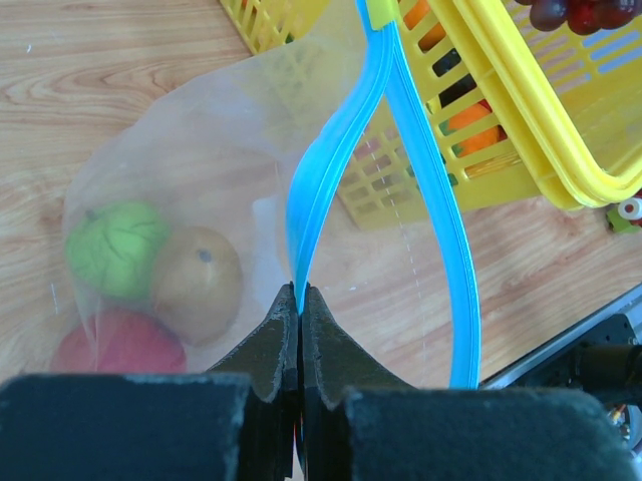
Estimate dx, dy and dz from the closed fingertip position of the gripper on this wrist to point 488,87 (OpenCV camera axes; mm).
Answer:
(87, -93, 62)

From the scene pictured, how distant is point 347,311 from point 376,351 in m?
0.047

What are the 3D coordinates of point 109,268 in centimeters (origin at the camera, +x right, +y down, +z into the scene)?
(-15.3, 2.0, 30.7)

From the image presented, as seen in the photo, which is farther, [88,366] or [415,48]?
[88,366]

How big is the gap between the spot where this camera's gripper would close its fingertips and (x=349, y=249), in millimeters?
268

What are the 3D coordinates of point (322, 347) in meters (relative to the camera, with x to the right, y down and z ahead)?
(0.000, 0.023, 0.094)

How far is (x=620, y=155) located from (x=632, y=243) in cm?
45.4

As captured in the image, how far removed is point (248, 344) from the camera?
0.309 feet

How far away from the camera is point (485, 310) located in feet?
1.532

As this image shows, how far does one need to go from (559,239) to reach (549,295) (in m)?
0.074

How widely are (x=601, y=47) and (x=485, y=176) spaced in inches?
10.93

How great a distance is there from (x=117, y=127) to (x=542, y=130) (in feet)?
1.014

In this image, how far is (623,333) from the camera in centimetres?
54.0

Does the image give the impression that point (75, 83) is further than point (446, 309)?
No

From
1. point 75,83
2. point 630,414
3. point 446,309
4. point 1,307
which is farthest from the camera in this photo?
point 630,414

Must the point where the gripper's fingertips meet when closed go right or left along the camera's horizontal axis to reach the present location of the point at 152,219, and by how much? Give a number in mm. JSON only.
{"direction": "left", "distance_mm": 124}

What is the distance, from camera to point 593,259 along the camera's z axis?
1.829 feet

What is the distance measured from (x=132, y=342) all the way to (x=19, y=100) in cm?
20.6

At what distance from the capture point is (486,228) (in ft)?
1.617

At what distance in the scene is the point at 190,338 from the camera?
32.2cm

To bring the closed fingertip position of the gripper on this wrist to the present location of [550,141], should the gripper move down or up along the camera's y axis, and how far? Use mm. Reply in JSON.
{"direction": "up", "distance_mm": 63}

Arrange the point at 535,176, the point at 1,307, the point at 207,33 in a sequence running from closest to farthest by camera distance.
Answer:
the point at 535,176, the point at 1,307, the point at 207,33

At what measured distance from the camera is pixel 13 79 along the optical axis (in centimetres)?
32.4

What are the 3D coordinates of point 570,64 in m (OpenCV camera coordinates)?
(0.247, -0.175, 0.438)

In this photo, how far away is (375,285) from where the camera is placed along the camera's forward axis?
41.9 centimetres

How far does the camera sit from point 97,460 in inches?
1.14
